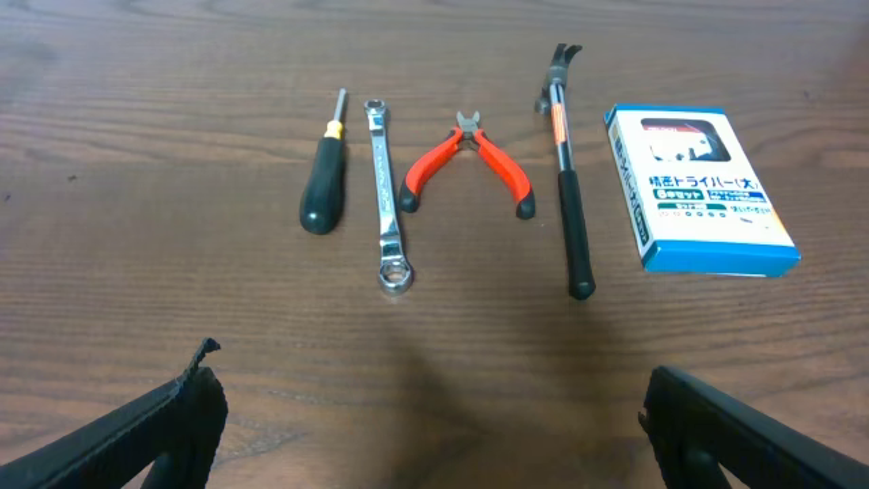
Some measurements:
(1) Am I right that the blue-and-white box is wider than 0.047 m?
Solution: yes
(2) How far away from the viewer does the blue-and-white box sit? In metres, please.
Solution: approx. 0.249 m
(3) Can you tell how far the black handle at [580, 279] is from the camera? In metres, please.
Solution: approx. 0.239 m
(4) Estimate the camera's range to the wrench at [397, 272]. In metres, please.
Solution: approx. 0.248 m
